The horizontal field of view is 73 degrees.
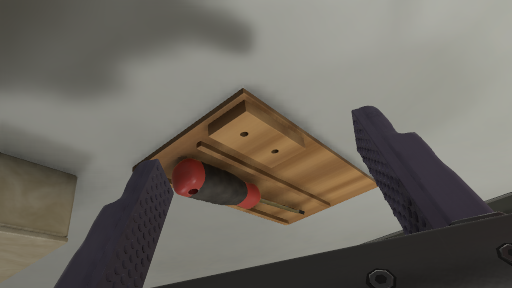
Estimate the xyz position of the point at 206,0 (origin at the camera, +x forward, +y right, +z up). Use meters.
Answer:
(0.192, -0.028, 0.080)

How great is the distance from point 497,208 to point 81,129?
0.686 m

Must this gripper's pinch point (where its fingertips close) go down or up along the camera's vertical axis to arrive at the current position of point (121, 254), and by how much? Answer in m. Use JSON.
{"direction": "down", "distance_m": 0.030}

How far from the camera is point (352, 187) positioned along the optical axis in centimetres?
41.1

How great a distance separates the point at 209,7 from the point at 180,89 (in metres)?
0.069

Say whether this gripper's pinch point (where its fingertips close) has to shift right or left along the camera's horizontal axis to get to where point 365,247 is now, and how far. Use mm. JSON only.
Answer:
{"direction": "right", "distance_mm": 19}

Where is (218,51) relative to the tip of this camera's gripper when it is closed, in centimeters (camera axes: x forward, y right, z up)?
(7.0, -2.5, 6.4)

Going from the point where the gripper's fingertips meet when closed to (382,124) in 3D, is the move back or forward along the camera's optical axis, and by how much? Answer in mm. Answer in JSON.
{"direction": "back", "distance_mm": 28}

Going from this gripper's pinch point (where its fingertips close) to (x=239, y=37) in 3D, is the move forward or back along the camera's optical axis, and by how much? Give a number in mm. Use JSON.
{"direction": "forward", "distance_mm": 63}

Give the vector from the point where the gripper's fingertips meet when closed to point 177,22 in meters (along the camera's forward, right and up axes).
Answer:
(0.048, -0.047, 0.075)

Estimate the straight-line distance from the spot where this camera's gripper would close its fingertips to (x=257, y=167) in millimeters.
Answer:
189

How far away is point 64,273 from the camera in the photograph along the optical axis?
9.9 centimetres

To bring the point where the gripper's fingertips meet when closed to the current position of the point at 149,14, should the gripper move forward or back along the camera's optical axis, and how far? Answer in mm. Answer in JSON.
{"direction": "forward", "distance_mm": 42}

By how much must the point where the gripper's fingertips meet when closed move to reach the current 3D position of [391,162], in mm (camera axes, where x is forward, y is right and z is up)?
(-48, 41, -1)

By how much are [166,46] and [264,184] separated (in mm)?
201

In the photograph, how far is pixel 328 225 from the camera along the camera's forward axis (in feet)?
1.735

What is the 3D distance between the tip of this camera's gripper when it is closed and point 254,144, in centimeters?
13.2

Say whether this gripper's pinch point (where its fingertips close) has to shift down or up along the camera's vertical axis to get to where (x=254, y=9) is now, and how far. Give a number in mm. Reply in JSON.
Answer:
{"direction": "up", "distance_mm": 83}

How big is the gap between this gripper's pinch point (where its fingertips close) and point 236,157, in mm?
169

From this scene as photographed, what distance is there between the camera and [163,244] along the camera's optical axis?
1.633 ft
